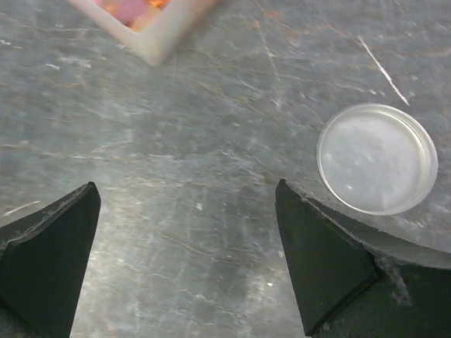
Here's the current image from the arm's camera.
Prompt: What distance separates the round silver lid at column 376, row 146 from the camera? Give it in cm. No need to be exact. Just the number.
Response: 26

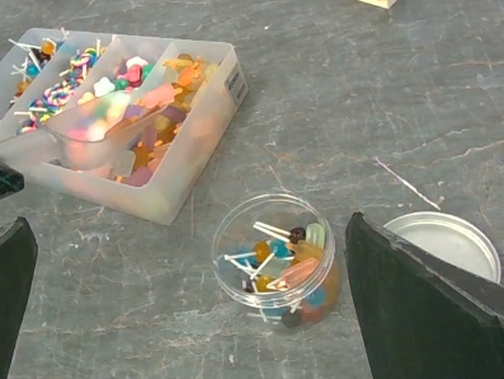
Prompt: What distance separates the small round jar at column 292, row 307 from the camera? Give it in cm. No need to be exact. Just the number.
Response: 37

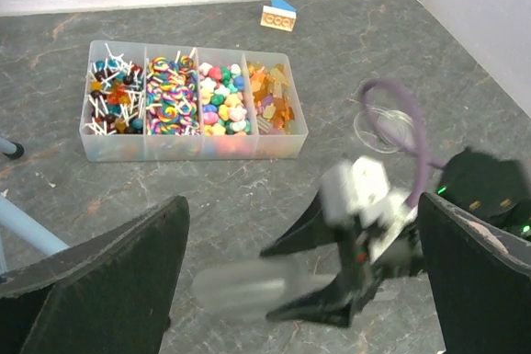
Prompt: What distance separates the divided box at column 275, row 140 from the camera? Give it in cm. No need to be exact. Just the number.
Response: 55

